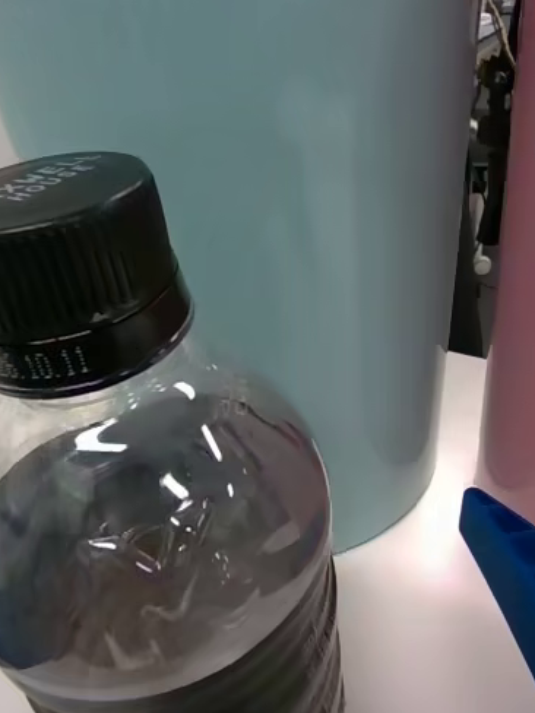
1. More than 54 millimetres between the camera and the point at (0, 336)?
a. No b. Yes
b
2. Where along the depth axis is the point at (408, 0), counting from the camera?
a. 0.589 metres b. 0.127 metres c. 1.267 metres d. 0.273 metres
b
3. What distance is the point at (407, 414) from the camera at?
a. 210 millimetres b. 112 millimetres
a
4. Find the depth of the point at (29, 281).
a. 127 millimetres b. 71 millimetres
b
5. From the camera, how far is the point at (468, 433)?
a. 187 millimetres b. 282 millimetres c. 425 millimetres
b
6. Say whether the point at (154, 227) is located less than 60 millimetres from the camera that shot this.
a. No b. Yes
a
